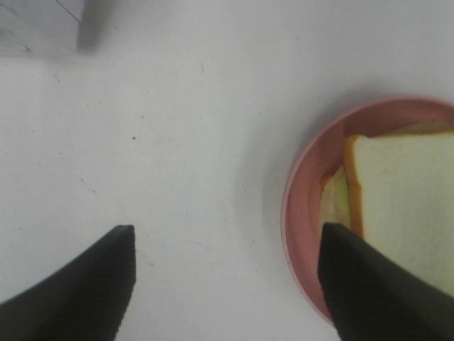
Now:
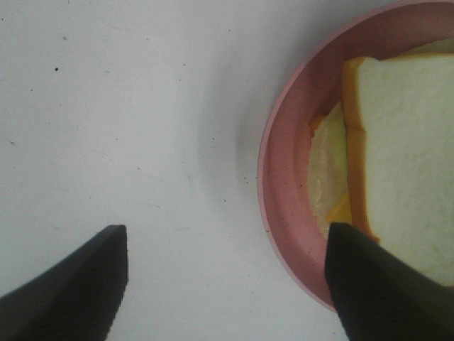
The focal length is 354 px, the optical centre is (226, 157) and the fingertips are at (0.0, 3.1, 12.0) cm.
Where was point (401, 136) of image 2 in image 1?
[387, 191]
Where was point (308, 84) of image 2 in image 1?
[319, 152]
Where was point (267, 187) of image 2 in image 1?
[288, 229]
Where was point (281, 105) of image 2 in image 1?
[300, 167]
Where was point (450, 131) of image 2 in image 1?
[423, 189]
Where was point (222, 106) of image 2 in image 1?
[253, 167]
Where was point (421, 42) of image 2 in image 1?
[401, 126]
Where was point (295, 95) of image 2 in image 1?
[309, 160]
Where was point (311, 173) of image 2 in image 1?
[322, 219]
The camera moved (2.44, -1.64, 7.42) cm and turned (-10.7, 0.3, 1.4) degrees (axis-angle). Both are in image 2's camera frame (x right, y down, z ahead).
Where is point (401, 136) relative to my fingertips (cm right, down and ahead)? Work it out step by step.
In image 1: (387, 191)
Lens distortion: small
With the camera's turn undone = (387, 191) rotated by (10.7, -0.3, -1.4) degrees = (385, 121)
Parallax in x = 385 - 401 = -16 px
Pixels from centre = 385 - 226 = 159 px
Depth = (focal length · move right - pixels from centre · move ahead) / parallax = (354 · 2.44 - 159 · 7.42) / (-16) = (863.76 - 1179.78) / (-16) = -316.02 / (-16) = 19.8 cm
Right of the camera ≈ 9.6 cm
Down from the camera ≈ -1.2 cm
From the fingertips = (right, down, depth) - fingertips = (9.6, -1.2, 19.8) - (0.0, 3.1, 12.0) = (9.6, -4.3, 7.8) cm
Between the fingers? no
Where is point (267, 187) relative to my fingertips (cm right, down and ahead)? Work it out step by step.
In image 1: (288, 229)
Lens distortion: small
With the camera's turn undone = (288, 229) rotated by (10.7, -0.3, -1.4) degrees = (286, 160)
Parallax in y = 160 - 187 = -27 px
Pixels from centre = 160 - 157 = 3 px
Depth = (focal length · move down - pixels from centre · move ahead) / parallax = (354 · (-1.64) - 3 · 7.42) / (-27) = (-580.56 - 22.26) / (-27) = -602.82 / (-27) = 22.3 cm
Right of the camera = (x - centre x) · depth / focal length = (267 - 226) · 22.3 / 354 = 2.6 cm
Down from the camera = (y - centre y) · depth / focal length = (187 - 157) · 22.3 / 354 = 1.9 cm
From the fingertips = (right, down, depth) - fingertips = (2.6, 1.9, 22.3) - (0.0, 3.1, 12.0) = (2.6, -1.2, 10.3) cm
Between the fingers? no
